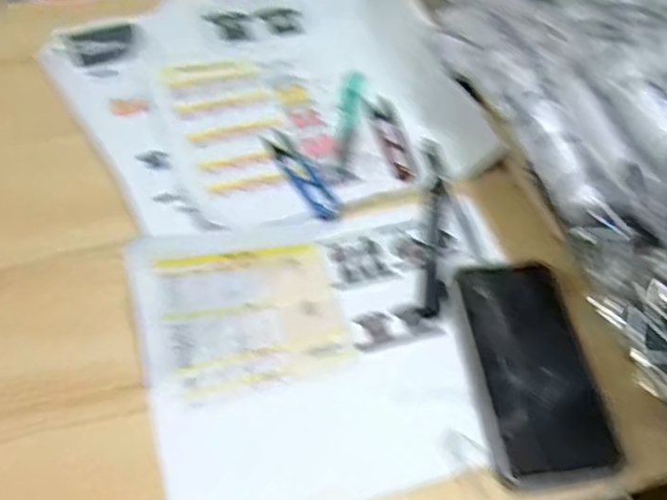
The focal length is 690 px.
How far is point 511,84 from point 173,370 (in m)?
0.318

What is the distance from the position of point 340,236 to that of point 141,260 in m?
0.152

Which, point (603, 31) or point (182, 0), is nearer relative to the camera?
point (603, 31)

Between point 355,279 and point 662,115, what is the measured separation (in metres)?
0.230

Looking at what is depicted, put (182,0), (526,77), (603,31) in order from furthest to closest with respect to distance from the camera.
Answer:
(182,0)
(526,77)
(603,31)

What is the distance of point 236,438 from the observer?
43.3 cm

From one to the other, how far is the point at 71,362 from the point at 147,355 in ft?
0.170

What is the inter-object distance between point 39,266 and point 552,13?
1.331ft

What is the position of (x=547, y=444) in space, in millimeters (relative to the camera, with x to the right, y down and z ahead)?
(164, 149, 526)

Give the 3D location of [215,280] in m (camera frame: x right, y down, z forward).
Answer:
(-0.086, 0.022, 0.497)

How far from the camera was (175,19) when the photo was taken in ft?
2.179

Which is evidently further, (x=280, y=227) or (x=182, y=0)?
(x=182, y=0)

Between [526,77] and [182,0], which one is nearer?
[526,77]

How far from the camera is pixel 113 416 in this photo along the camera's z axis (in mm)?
436

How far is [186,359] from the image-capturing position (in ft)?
1.507

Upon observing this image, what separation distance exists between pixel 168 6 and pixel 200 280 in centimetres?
32.8

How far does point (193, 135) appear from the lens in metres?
0.592

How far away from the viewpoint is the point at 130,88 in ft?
2.028

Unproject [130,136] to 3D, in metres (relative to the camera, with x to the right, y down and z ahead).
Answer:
(-0.172, -0.096, 0.580)

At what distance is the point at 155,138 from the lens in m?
0.583

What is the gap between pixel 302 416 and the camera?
447mm

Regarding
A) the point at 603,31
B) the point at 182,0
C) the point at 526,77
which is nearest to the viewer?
the point at 603,31

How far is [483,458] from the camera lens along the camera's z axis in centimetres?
43.1
